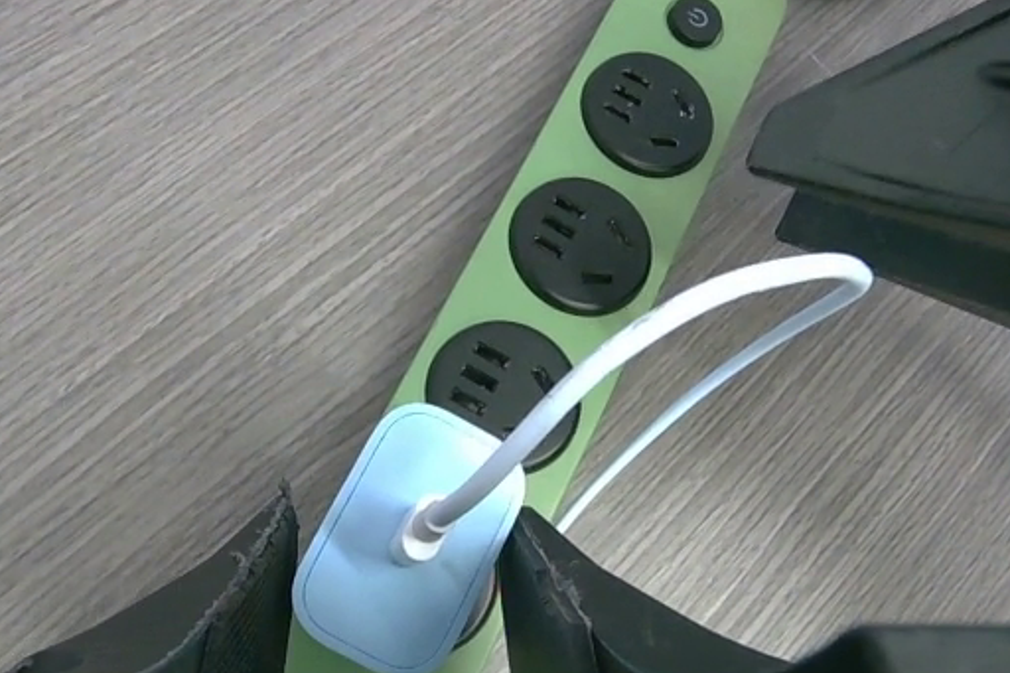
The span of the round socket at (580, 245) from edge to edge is 3.5 centimeters.
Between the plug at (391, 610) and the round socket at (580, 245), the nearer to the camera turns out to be the plug.
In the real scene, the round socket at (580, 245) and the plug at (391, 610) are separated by 10.7 centimeters, point to point.
